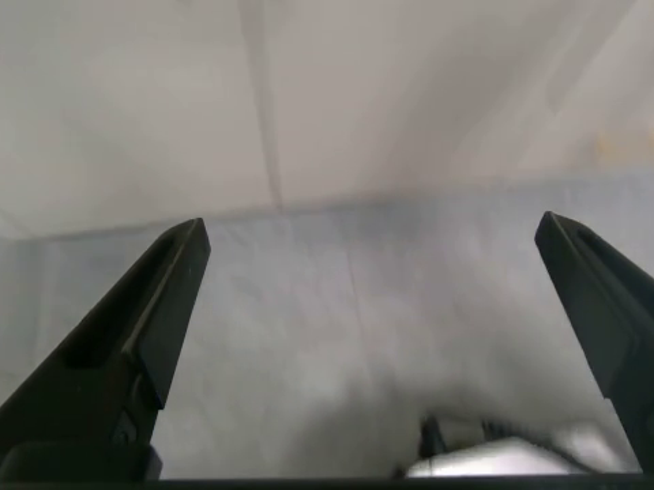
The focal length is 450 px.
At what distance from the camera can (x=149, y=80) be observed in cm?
40.5

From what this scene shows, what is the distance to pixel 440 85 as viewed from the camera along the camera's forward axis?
473 millimetres

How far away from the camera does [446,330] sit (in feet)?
2.613

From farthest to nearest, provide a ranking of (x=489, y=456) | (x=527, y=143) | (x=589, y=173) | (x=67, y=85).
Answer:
(x=589, y=173), (x=527, y=143), (x=489, y=456), (x=67, y=85)

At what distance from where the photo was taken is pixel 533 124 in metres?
0.571

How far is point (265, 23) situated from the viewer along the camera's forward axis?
37.1 cm

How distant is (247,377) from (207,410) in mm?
79

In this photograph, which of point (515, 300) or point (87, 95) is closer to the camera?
point (87, 95)

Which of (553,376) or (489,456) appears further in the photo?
(553,376)

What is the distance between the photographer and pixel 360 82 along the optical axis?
17.66 inches

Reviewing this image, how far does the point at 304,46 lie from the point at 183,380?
0.570m

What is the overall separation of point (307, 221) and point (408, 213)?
18.8cm

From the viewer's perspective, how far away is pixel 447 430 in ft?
1.795

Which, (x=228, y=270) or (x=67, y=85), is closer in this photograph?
(x=67, y=85)

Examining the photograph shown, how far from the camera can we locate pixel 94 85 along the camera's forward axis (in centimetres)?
40.1

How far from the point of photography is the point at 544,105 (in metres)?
0.537

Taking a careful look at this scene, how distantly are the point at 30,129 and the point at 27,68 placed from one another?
8.2 cm

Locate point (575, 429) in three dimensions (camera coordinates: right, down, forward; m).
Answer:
(0.426, 0.317, 0.746)

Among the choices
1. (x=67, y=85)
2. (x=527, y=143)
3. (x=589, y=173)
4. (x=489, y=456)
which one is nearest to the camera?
(x=67, y=85)

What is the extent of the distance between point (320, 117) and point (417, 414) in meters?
0.521

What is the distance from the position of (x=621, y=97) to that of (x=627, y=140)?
0.429 ft

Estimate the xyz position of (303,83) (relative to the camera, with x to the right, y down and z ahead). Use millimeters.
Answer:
(-23, -157, 437)

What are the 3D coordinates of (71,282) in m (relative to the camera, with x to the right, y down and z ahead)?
(-0.439, 0.064, 0.780)
